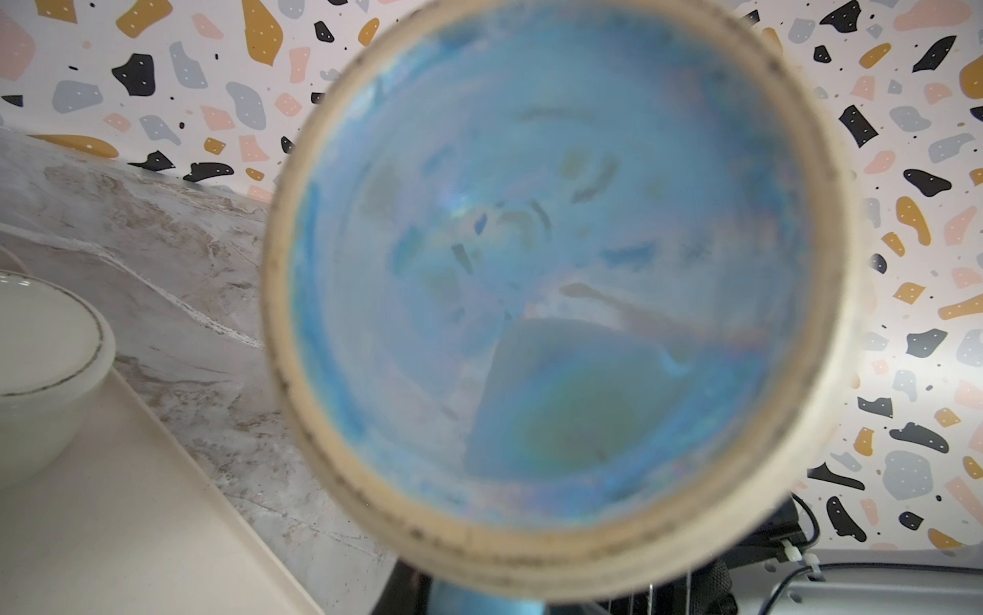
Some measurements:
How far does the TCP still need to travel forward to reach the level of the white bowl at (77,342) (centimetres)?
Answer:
about 9.1 centimetres
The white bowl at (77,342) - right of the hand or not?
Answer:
nope
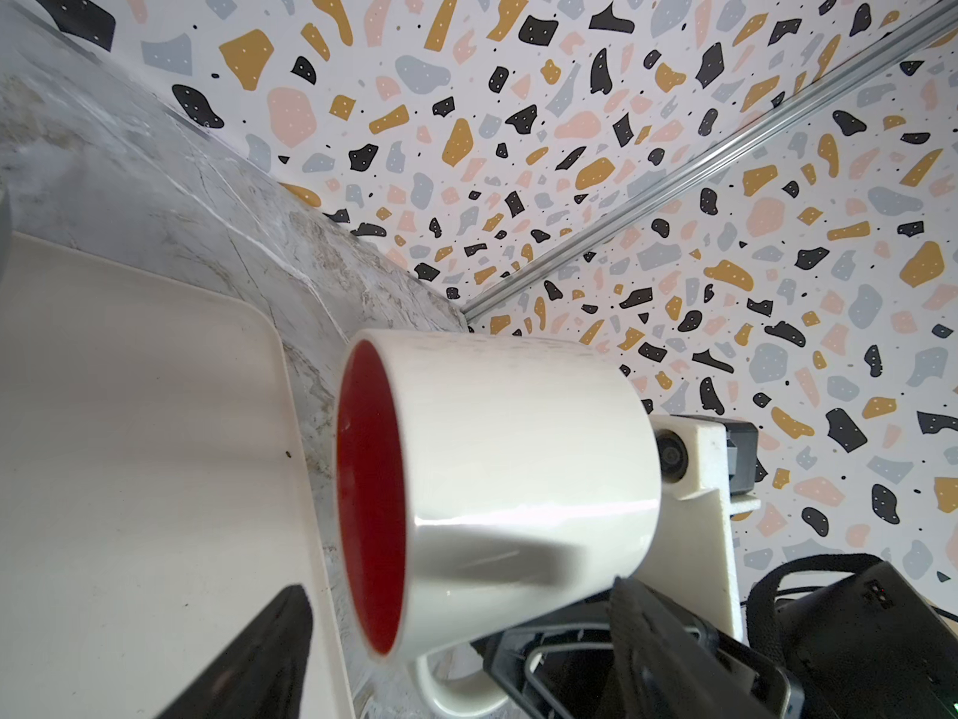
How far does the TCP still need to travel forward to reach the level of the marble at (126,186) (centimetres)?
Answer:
about 27.3 centimetres
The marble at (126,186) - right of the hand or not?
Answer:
nope
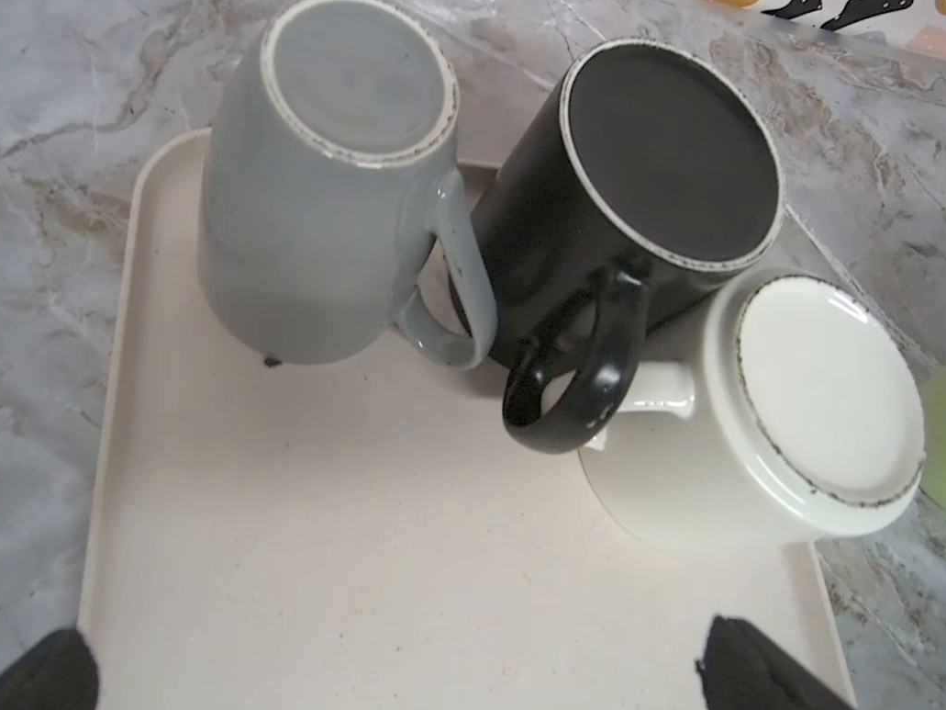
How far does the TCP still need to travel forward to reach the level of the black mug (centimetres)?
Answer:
about 10.3 centimetres
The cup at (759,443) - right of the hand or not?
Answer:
yep
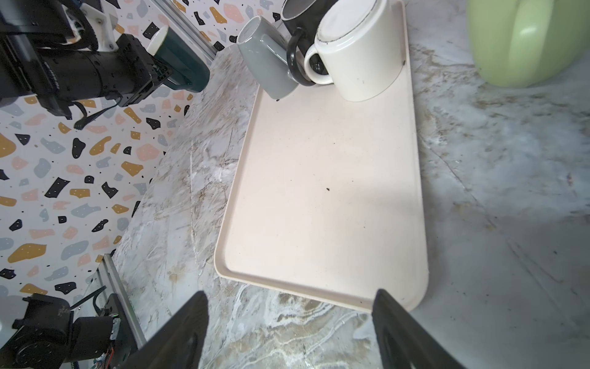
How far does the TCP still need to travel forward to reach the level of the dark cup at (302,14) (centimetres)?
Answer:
about 25.1 centimetres
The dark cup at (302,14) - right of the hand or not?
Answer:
yep
